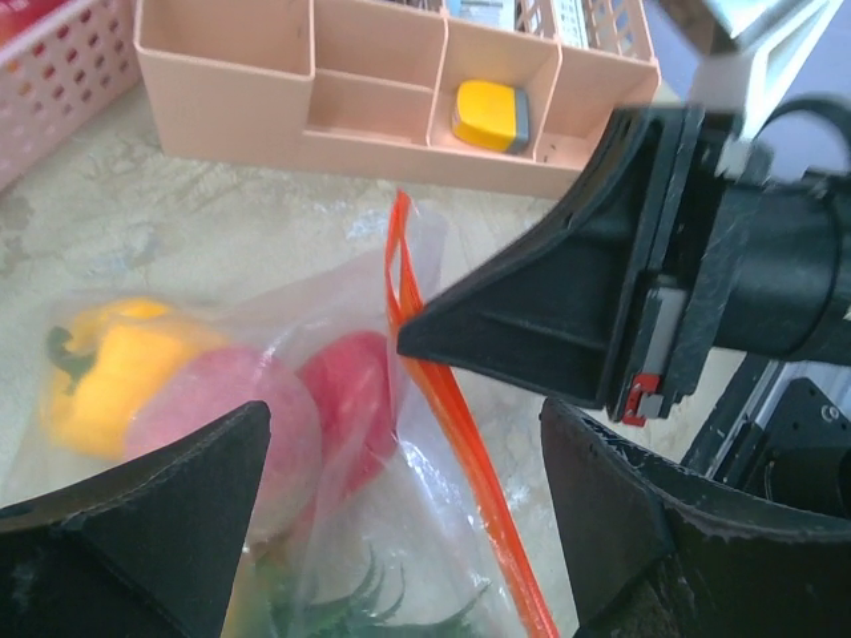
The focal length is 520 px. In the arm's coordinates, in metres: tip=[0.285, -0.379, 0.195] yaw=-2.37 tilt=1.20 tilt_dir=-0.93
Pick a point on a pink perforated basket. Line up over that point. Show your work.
Pink perforated basket: at (72, 63)
Going straight down, the gripper lands at: (324, 460)
Gap right in the picture ≈ -0.150 m
Gap up in the picture ≈ 0.190 m
Picture right, in the arm's axes = (cos(yaw), sin(yaw)) = (cos(-2.37), sin(-2.37)) = (-0.717, -0.697)
Picture up, in the arm's axes = (-sin(yaw), cos(yaw)) = (0.697, -0.717)
Move = gap right × picture right + gap up × picture up = -0.150 × (-0.717, -0.697) + 0.190 × (0.697, -0.717) = (0.240, -0.032) m
Goal = tip + move = (0.285, -0.379) + (0.240, -0.032) = (0.525, -0.411) m
Length of the move = √(0.240² + (-0.032)²) = 0.242 m
Lined up to begin with (within 0.02 m)? 0.242 ≥ 0.02, so no
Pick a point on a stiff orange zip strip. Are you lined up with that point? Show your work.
Stiff orange zip strip: at (435, 379)
Going straight down, the gripper lands at: (324, 460)
Gap right in the picture ≈ 0.030 m
Gap up in the picture ≈ 0.025 m
Picture right, in the arm's axes = (cos(yaw), sin(yaw)) = (cos(-2.37), sin(-2.37)) = (-0.717, -0.697)
Picture up, in the arm's axes = (-sin(yaw), cos(yaw)) = (0.697, -0.717)
Move = gap right × picture right + gap up × picture up = 0.030 × (-0.717, -0.697) + 0.025 × (0.697, -0.717) = (-0.004, -0.039) m
Goal = tip + move = (0.285, -0.379) + (-0.004, -0.039) = (0.281, -0.418) m
Length of the move = √((-0.004)² + (-0.039)²) = 0.039 m
Lined up (within 0.02 m)? 0.039 ≥ 0.02, so no
